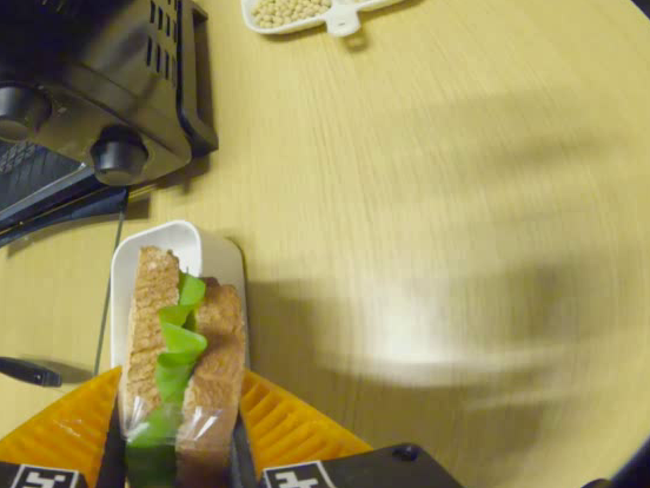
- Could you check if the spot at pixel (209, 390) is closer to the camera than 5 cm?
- Nope
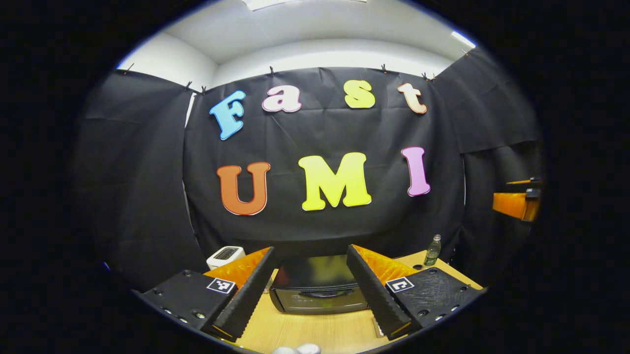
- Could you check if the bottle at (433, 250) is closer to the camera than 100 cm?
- Yep
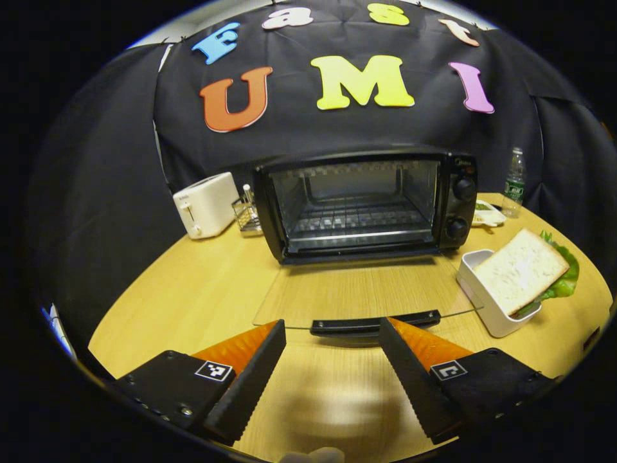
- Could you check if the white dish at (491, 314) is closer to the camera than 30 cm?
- Yep
